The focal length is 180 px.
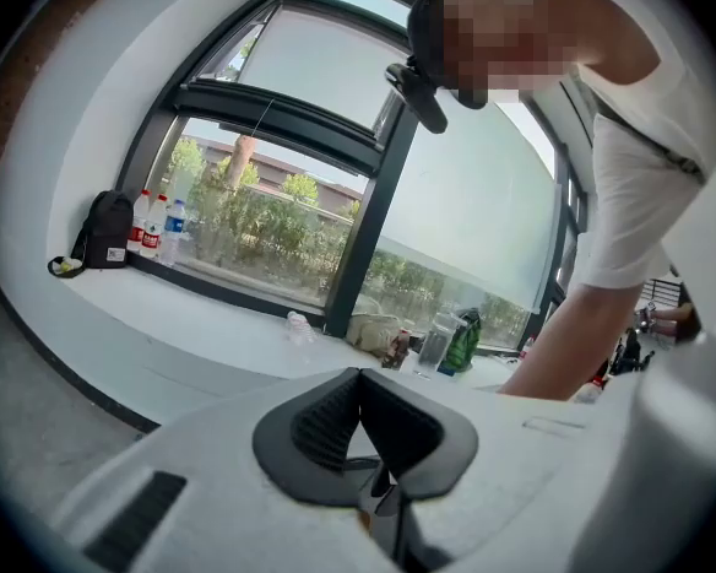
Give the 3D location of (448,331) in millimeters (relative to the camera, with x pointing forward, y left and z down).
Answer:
(531, -277, 141)

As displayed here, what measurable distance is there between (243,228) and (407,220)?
0.658m

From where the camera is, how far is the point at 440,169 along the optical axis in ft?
2.446

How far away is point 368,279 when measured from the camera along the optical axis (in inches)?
29.70

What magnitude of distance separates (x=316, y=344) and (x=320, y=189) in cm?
55.0

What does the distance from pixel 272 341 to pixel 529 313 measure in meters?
1.830

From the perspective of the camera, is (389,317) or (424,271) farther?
(424,271)

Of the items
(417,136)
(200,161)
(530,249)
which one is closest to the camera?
(200,161)

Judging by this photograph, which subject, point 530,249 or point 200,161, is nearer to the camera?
point 200,161

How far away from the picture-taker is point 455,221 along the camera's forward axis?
825 millimetres

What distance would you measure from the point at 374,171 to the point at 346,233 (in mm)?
255

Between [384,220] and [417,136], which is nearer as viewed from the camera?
[384,220]

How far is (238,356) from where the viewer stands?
0.359m

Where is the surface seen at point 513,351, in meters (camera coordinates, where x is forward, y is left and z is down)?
(1.157, -1.201, 0.515)

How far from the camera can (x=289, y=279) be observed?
0.683m

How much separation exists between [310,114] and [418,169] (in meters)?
0.497

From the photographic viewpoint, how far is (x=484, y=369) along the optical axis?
30.62 inches

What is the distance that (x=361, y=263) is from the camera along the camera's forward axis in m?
0.620

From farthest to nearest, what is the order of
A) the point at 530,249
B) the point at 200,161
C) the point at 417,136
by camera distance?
1. the point at 530,249
2. the point at 417,136
3. the point at 200,161

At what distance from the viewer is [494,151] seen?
811 millimetres

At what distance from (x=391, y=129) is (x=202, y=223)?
31.17 inches

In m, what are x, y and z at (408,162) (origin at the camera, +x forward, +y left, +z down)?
(0.699, -0.222, -0.539)

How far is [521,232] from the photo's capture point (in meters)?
1.006
